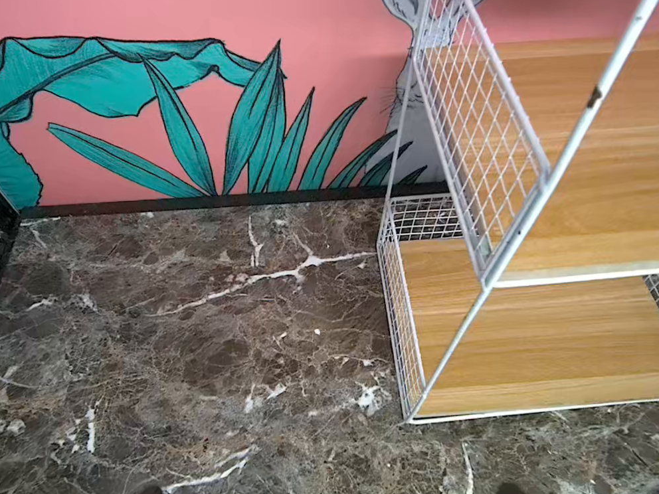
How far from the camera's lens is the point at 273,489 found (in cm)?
39.8

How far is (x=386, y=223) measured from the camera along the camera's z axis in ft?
1.658

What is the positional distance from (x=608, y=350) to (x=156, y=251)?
1.670ft

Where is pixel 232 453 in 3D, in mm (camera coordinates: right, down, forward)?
(-91, 180, 414)

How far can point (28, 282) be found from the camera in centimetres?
50.8

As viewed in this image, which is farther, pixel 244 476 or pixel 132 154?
pixel 132 154

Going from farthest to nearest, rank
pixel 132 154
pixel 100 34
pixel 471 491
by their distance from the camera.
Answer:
1. pixel 132 154
2. pixel 100 34
3. pixel 471 491

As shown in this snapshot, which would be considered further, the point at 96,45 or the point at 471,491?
the point at 96,45

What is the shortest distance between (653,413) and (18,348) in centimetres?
64.9

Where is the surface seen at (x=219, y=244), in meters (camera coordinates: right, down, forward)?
(-0.134, -0.003, 0.541)

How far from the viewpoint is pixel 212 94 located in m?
0.492

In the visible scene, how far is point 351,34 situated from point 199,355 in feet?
1.138

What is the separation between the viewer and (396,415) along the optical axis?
0.437m

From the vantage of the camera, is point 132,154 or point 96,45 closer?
point 96,45

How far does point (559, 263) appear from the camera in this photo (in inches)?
9.36

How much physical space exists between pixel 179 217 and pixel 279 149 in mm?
149

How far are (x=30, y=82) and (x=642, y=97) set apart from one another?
0.545m

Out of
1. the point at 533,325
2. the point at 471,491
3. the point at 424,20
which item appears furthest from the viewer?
the point at 533,325

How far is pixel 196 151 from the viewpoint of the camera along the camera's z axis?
0.549 meters

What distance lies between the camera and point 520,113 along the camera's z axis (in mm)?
197

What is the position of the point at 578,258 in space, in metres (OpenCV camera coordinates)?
(0.133, 0.006, 0.239)

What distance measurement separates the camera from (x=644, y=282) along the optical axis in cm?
51.3
